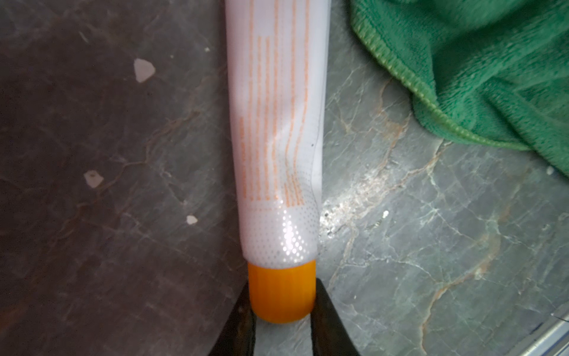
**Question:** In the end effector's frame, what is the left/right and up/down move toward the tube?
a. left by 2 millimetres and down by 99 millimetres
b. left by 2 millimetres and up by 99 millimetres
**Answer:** b

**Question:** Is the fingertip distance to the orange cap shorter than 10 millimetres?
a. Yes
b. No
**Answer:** b

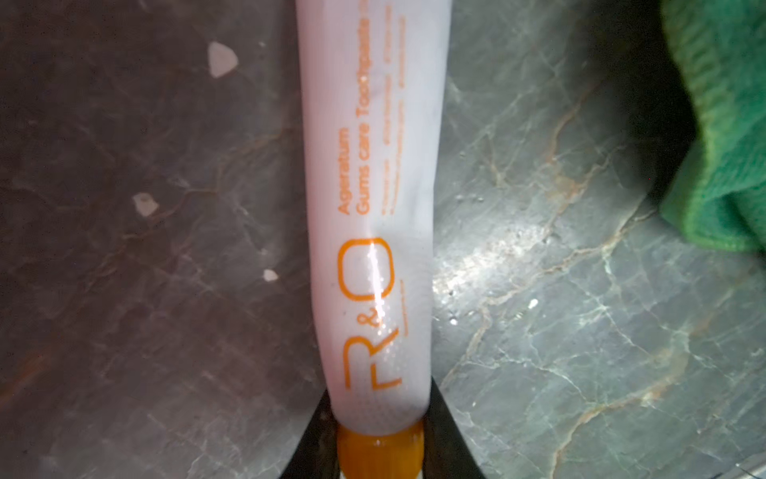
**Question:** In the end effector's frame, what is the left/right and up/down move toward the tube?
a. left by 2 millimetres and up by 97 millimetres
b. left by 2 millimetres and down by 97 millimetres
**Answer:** a

